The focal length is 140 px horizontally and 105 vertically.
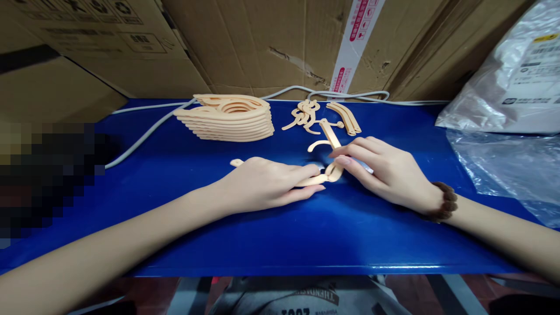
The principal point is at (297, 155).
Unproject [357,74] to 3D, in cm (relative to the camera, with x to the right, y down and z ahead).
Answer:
(12.8, -23.0, 30.3)

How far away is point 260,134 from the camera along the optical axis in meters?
0.250

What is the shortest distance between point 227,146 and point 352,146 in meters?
0.214

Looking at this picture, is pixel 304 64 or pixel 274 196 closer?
pixel 274 196

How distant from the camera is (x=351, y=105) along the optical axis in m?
0.388

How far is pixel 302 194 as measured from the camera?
0.165 meters

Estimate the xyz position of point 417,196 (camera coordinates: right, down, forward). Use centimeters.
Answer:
(12.9, 5.9, 15.2)

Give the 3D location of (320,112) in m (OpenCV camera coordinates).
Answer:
(0.052, -0.130, 0.320)

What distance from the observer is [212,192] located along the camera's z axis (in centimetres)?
14.9

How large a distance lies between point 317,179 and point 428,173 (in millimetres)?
199

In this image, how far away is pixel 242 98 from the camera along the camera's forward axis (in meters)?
0.225

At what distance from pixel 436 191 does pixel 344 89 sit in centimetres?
31.9

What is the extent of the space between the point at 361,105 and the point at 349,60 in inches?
5.65

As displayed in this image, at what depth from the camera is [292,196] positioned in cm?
16.1

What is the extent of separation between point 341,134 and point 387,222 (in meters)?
0.197

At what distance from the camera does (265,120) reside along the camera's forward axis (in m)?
0.221

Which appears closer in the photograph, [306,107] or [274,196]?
[274,196]

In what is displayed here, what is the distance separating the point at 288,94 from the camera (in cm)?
34.1

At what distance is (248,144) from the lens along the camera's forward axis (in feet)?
0.850

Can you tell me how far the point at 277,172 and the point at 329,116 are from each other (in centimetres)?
23.6
